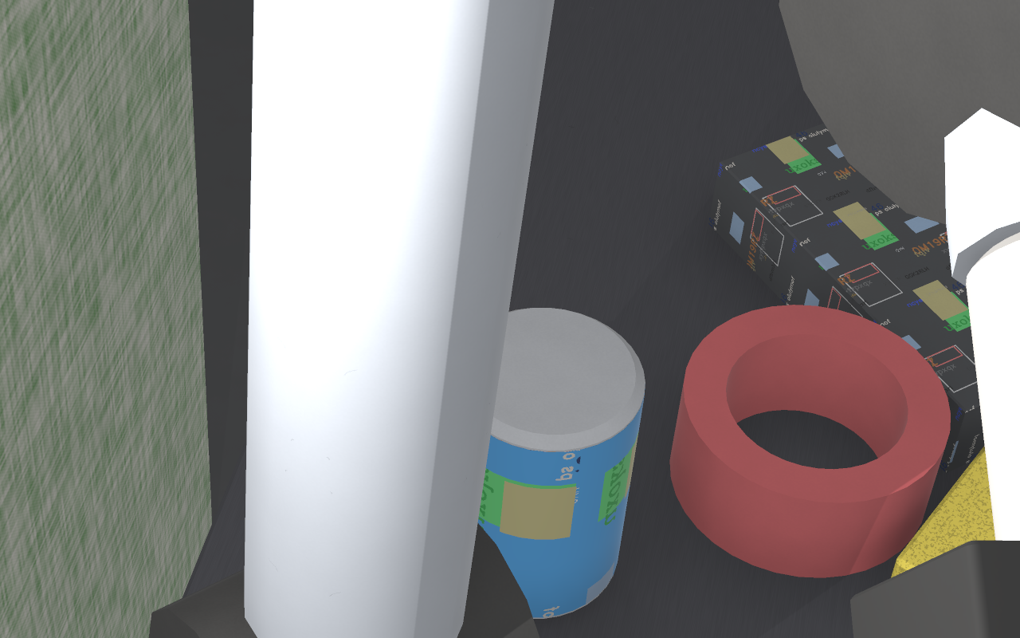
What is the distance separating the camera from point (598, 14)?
1.167 m

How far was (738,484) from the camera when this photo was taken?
34.86 inches

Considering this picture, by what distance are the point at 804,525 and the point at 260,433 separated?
333 millimetres

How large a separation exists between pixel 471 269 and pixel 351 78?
74mm

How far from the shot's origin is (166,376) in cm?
147.5

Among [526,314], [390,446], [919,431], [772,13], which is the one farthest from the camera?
[772,13]

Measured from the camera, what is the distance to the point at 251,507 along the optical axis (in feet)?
2.121

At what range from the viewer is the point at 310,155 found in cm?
51.9

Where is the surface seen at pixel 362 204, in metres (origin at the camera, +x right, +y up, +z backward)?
(-0.035, 0.027, -0.524)

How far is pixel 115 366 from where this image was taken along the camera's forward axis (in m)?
1.348

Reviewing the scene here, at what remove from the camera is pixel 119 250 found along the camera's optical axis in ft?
4.287

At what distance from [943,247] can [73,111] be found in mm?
470

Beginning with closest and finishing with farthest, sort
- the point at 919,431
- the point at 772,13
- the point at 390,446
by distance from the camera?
1. the point at 390,446
2. the point at 919,431
3. the point at 772,13

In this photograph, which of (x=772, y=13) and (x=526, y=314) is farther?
(x=772, y=13)

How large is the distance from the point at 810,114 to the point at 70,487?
0.497 m

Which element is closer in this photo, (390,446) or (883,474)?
(390,446)

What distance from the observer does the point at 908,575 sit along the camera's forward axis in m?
0.443

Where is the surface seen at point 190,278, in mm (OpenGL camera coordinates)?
(-216, 27, -1487)

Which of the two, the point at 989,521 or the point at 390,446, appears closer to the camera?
the point at 390,446

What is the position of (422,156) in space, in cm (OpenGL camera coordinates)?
(-2.0, 3.8, -51.2)

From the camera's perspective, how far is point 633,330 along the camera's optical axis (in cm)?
100.2

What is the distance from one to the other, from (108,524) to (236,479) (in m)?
0.505

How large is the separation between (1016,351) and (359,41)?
0.157m
